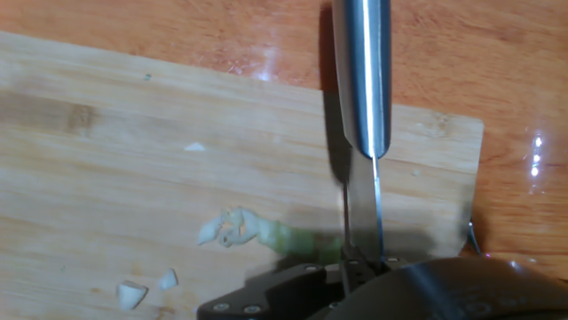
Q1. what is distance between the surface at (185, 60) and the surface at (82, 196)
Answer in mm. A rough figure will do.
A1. 107

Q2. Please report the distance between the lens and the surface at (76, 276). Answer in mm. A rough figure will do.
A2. 244

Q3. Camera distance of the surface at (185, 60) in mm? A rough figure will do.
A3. 269

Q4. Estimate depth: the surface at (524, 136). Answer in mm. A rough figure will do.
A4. 276

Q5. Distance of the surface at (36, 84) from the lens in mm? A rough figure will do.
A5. 248

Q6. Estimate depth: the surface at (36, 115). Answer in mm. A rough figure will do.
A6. 247

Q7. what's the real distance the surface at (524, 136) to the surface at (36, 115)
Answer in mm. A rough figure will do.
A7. 317

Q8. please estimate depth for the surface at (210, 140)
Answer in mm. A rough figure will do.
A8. 250

